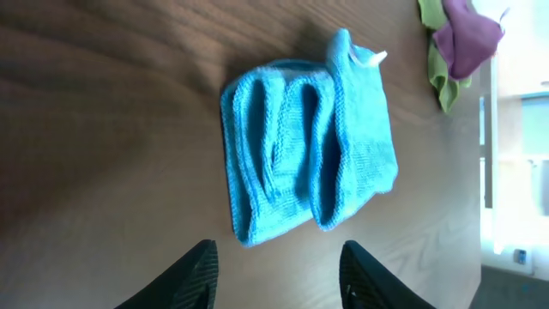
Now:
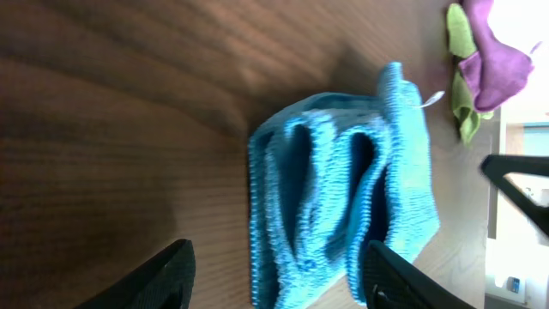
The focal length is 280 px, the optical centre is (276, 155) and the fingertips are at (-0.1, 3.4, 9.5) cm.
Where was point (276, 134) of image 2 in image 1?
[238, 88]
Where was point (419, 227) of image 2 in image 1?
[376, 169]
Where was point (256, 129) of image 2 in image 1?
[225, 89]
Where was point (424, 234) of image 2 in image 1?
[382, 176]
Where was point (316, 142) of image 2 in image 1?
[269, 91]
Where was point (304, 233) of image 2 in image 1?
[268, 168]
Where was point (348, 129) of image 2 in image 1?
[296, 81]
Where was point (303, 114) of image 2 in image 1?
[257, 69]
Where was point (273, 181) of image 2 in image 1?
[239, 127]
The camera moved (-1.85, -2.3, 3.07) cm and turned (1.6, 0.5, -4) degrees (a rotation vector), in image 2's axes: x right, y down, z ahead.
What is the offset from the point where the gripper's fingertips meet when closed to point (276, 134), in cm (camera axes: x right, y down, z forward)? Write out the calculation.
Match in image 1: (238, 88)
Lens distortion: small
Without the rotation = (238, 88) rotated by (-1.6, -0.5, 4) degrees = (240, 94)
Parallax in y = 94 − 134 = -40 px
Pixels from centre = 94 − 155 = -61 px
Depth = (focal length × move down − pixels from centre × move ahead) ÷ parallax = (280 × (-2.3) − (-61) × 3.07) ÷ (-40) = (-644 − (-187.27)) ÷ (-40) = -456.73 ÷ (-40) = 11.4 cm
Right of the camera = (x − centre x) × depth ÷ focal length = (276 − 276) × 11.4 ÷ 280 = 0.0 cm
Down from the camera = (y − centre y) × depth ÷ focal length = (134 − 155) × 11.4 ÷ 280 = -0.9 cm
Offset = (right, down, depth) − fingertips = (0.0, -0.9, 11.4) − (-0.1, 3.4, 9.5) = (0.1, -4.3, 1.9) cm
Is that point where the fingertips would close? no
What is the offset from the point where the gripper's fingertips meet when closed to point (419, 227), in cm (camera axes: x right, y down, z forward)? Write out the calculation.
Match in image 1: (376, 169)
Lens distortion: small
Without the rotation = (376, 169) rotated by (-1.6, -0.5, 4) degrees = (372, 184)
Parallax in x = 372 − 419 = -47 px
Pixels from centre = 372 − 276 = 96 px
Depth = (focal length × move right − pixels from centre × move ahead) ÷ parallax = (280 × (-1.85) − 96 × 3.07) ÷ (-47) = (-518 − 294.72) ÷ (-47) = -812.72 ÷ (-47) = 17.3 cm
Right of the camera ≈ 9.0 cm
Down from the camera ≈ 4.5 cm
Offset = (right, down, depth) − fingertips = (9.0, 4.5, 17.3) − (-0.1, 3.4, 9.5) = (9.1, 1.1, 7.8) cm
Is that point where the fingertips would close? no
